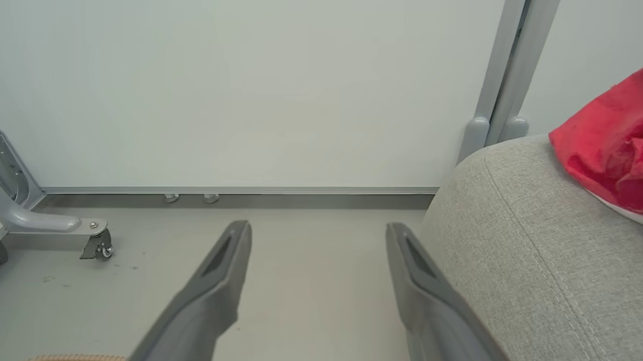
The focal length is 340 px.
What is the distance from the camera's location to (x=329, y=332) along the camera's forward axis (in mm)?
545

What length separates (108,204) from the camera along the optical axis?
82.6 centimetres

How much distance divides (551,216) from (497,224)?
0.041 meters

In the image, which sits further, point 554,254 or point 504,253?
point 504,253

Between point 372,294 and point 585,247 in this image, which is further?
point 372,294

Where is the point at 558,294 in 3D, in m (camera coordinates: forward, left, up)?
(0.229, -0.160, -0.077)

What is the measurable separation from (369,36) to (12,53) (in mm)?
623

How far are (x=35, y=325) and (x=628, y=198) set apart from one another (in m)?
0.831

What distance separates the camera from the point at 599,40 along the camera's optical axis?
1.804 ft

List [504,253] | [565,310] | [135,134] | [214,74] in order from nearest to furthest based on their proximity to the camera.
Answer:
[565,310] → [504,253] → [214,74] → [135,134]

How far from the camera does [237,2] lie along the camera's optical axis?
0.526 m

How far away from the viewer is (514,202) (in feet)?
0.986

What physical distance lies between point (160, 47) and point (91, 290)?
472 millimetres

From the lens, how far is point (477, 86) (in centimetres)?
59.9

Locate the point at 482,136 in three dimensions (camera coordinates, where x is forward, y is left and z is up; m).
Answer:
(0.637, -0.294, 0.079)

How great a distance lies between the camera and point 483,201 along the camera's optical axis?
327mm

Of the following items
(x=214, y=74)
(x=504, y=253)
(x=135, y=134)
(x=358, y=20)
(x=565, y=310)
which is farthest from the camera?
(x=135, y=134)

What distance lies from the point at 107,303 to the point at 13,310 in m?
0.185

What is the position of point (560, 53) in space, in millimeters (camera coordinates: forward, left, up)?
(564, -383, 203)

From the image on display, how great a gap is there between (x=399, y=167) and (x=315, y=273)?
0.885 ft

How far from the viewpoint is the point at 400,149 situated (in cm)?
67.3

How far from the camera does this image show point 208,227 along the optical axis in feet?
2.458

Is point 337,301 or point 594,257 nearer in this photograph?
point 594,257
